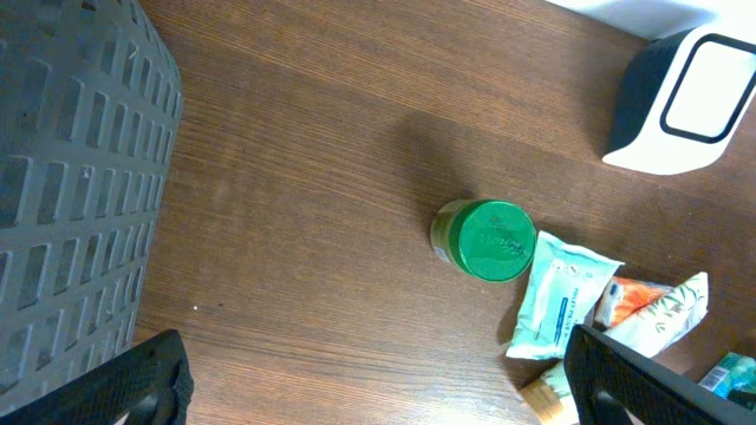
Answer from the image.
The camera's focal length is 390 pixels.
Measured sideways from the fingers, the position of the grey slatted basket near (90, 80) is 135 millimeters left.
From the end effector fingertips to the green-lidded tub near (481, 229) it is 220 millimeters.
The gripper's remaining advance to be level with the grey slatted basket is 116 millimeters.
To point straight at the grey slatted basket, the robot's hand shifts in its camera picture up.
